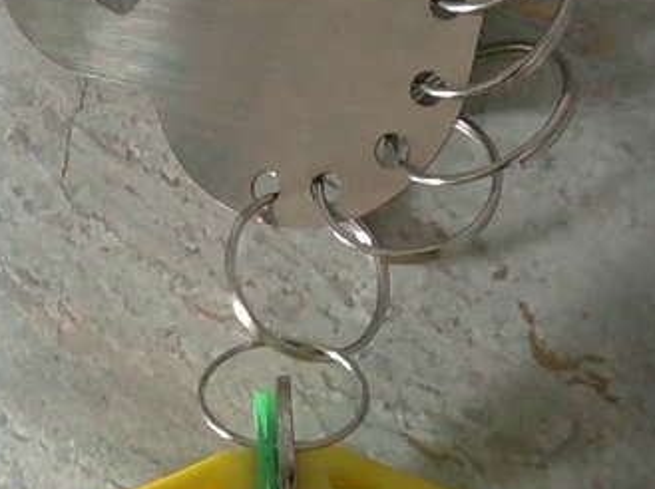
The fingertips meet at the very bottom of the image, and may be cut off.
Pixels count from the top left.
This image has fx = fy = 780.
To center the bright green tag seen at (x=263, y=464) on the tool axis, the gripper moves 0.1 centimeters to the left and 1.3 centimeters up.
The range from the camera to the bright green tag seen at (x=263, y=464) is 7.9 centimeters.
